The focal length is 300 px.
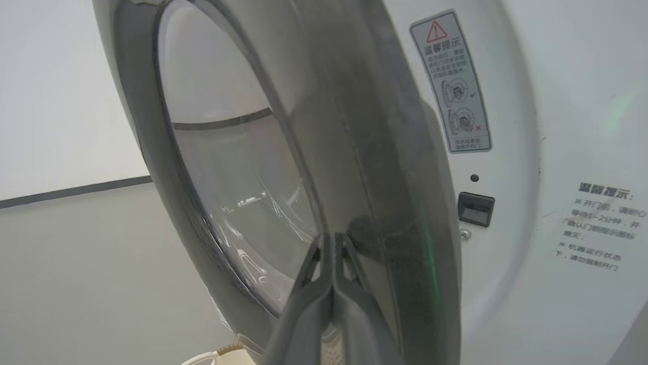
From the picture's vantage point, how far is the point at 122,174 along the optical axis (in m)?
1.360

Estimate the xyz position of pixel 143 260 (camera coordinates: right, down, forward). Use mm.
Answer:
(-549, 237, 889)

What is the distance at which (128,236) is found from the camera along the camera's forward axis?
1.024 m

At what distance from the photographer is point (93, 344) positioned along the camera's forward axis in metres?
0.637

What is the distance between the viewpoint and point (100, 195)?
4.316 feet

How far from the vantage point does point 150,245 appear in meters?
0.956

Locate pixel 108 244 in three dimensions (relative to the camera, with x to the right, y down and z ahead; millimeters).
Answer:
(-732, 211, 986)

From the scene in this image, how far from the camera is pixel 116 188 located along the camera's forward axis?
1.380 metres

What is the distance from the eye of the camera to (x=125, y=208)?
121.8cm

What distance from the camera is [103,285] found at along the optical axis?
2.661 ft

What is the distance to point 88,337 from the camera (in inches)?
25.82

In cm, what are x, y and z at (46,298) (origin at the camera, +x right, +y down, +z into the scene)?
(-77.3, 32.1, 78.3)
